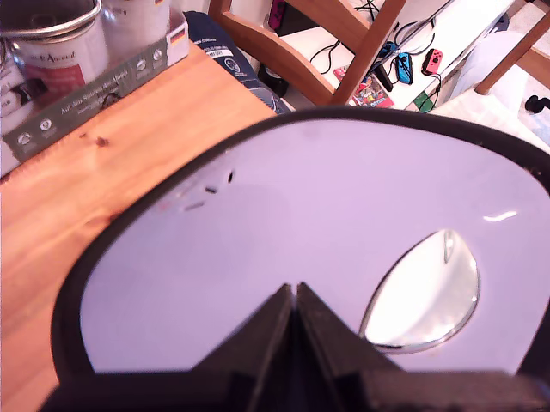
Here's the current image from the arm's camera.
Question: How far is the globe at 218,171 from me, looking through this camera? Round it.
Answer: No globe in view

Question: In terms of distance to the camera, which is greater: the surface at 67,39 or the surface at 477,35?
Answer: The surface at 477,35

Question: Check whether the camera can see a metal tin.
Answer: Yes

